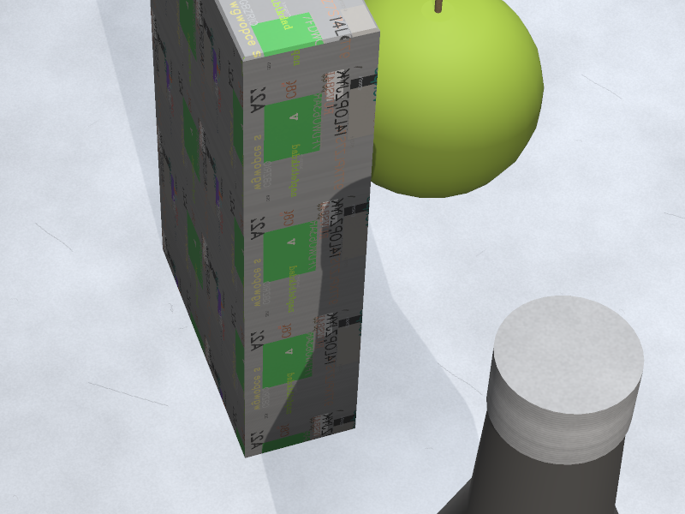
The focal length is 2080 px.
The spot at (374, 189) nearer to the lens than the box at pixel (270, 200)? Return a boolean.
false
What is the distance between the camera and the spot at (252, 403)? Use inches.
Along the camera's viewing axis, the spot at (252, 403) is 25.7 inches out.
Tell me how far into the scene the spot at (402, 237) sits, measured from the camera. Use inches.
The z-distance from the camera to the spot at (402, 237) is 29.1 inches.
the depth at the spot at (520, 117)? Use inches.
The estimated depth of the spot at (520, 117) from the camera is 28.1 inches.
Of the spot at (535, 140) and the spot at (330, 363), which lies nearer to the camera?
Between the spot at (330, 363) and the spot at (535, 140), the nearer to the camera turns out to be the spot at (330, 363).
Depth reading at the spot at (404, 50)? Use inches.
Along the camera's viewing axis, the spot at (404, 50) is 27.6 inches out.
